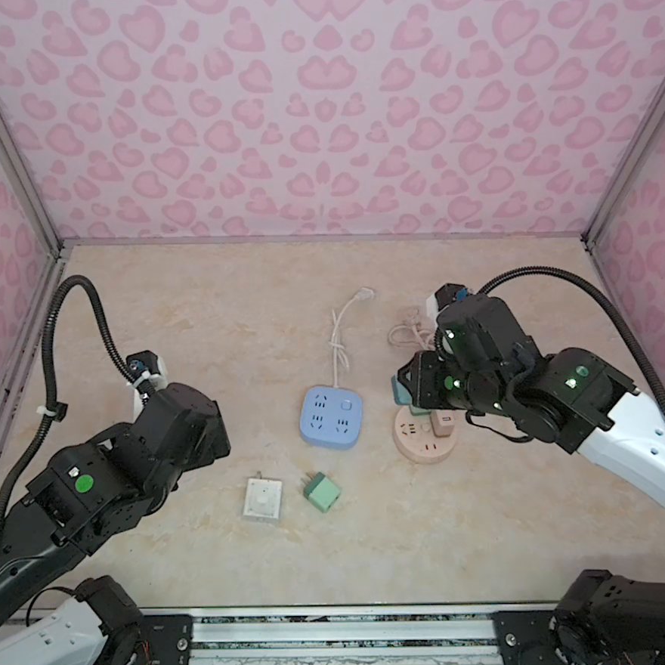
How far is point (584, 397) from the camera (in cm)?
49.0
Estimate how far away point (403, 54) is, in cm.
96.1
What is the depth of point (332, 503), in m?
0.86
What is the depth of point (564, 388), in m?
0.49
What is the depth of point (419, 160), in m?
1.12
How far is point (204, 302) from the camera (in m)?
1.13
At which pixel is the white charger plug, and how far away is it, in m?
(261, 495), 0.853 m
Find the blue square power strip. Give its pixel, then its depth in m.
(333, 416), 0.935 m
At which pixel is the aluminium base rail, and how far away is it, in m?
(371, 651), 0.759 m
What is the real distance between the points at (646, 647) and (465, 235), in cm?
82.4
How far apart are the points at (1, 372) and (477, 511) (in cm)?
88.6
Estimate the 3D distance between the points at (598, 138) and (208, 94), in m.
0.74
